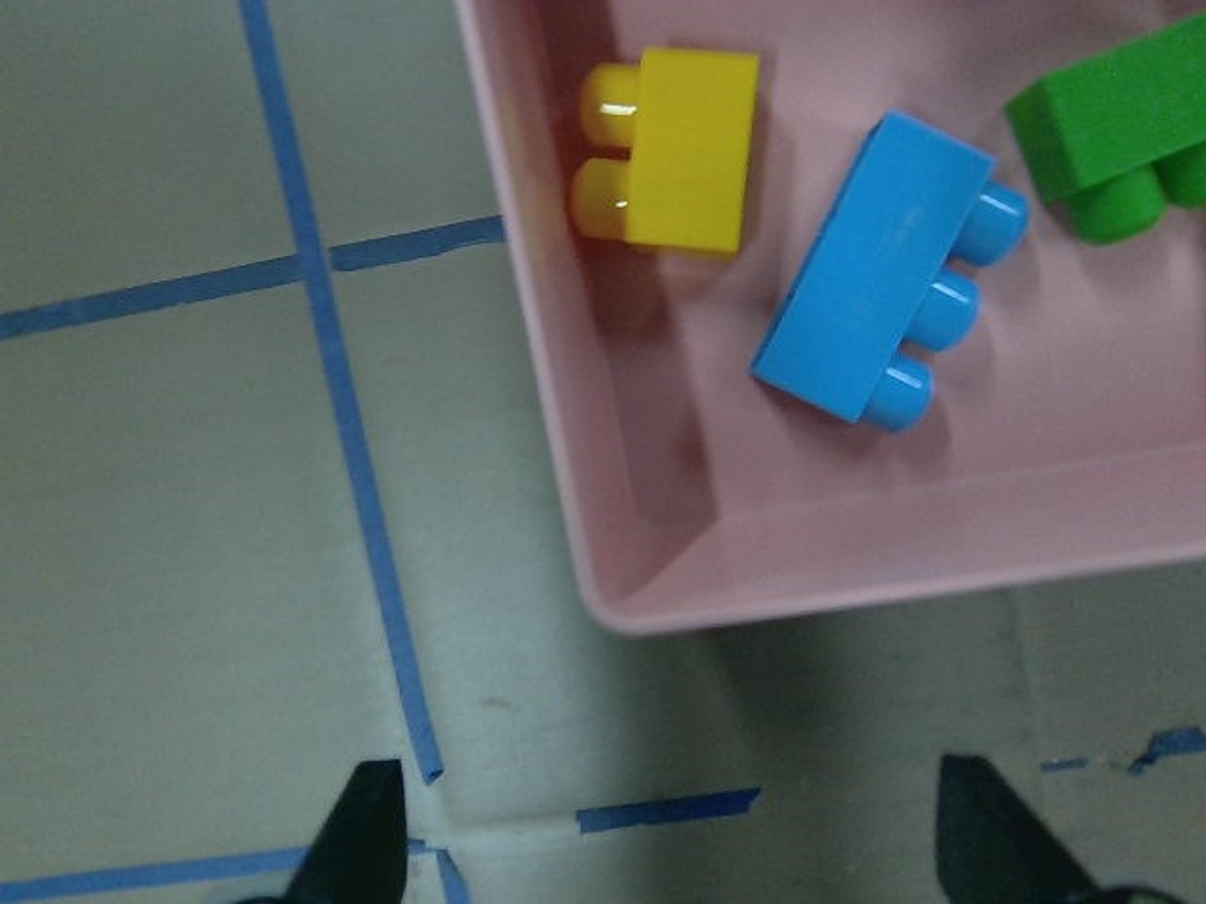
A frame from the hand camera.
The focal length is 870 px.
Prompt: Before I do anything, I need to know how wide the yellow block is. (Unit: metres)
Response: 0.056 meters

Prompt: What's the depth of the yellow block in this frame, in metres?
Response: 0.287 meters

